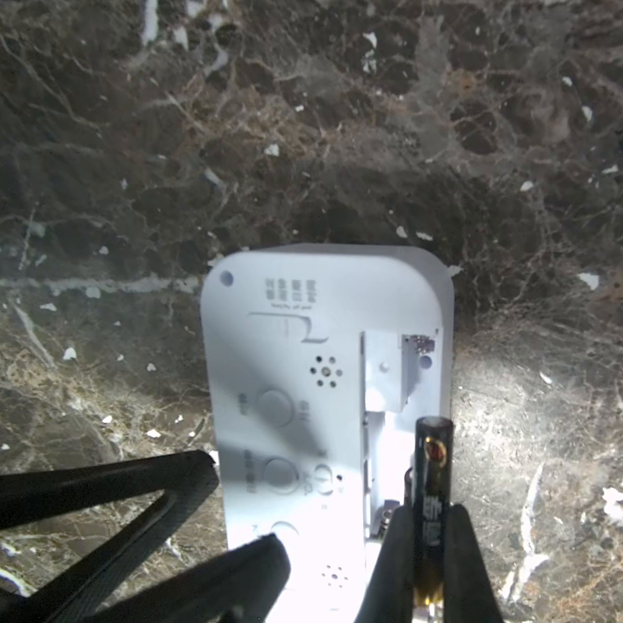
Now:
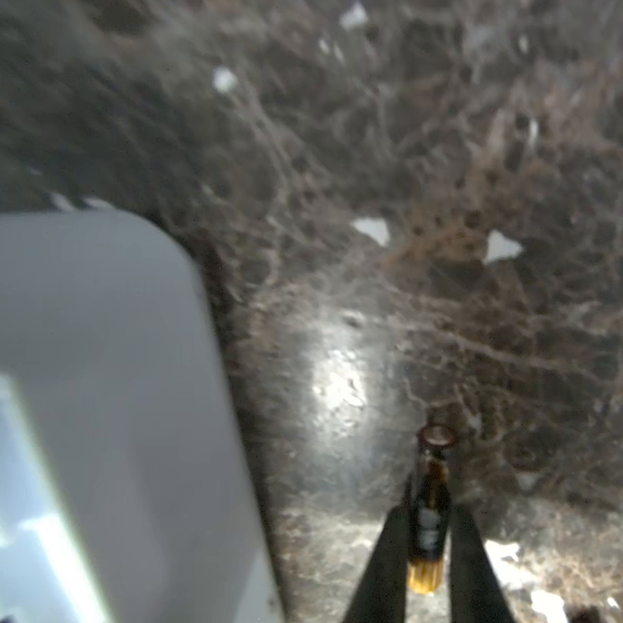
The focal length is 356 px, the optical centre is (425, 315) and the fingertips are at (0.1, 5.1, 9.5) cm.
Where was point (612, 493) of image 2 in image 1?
out of view
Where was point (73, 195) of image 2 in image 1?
[409, 229]
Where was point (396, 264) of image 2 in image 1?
[598, 302]
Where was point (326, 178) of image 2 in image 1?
[570, 247]
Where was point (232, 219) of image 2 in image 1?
[505, 259]
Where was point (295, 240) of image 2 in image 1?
[540, 278]
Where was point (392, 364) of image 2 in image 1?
[579, 360]
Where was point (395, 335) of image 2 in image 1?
[586, 343]
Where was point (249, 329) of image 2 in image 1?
[493, 325]
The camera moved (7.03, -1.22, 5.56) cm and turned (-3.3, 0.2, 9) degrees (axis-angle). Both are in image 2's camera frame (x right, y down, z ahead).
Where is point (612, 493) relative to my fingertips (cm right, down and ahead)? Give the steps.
Same point in image 1: out of view, so can't triangulate
Depth by eye ≈ 9.1 cm
Right of the camera ≈ 4.8 cm
Down from the camera ≈ 4.3 cm
From the fingertips = (right, down, depth) − fingertips = (4.8, 4.3, 9.1) − (0.1, 5.1, 9.5) = (4.7, -0.8, -0.4) cm
Between the fingers? maybe
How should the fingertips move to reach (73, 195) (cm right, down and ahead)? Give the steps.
Same point in image 1: (409, 229)
Lens distortion: small
With the camera's turn undone = (409, 229) rotated by (3.3, -0.2, -9) degrees = (392, 211)
Parallax in x = 392 − 73 = 319 px
Pixels from centre = 392 − 425 = -33 px
Depth = (focal length × move right − pixels from centre × move ahead) / parallax = (356 × 7.03 − (-33) × 5.56) / 319 = (2502.68 − (-183.48)) / 319 = 2686.16 / 319 = 8.4 cm
Right of the camera ≈ -8.4 cm
Down from the camera ≈ -2.6 cm
From the fingertips = (right, down, depth) − fingertips = (-8.4, -2.6, 8.4) − (0.1, 5.1, 9.5) = (-8.5, -7.7, -1.1) cm
Between the fingers? no
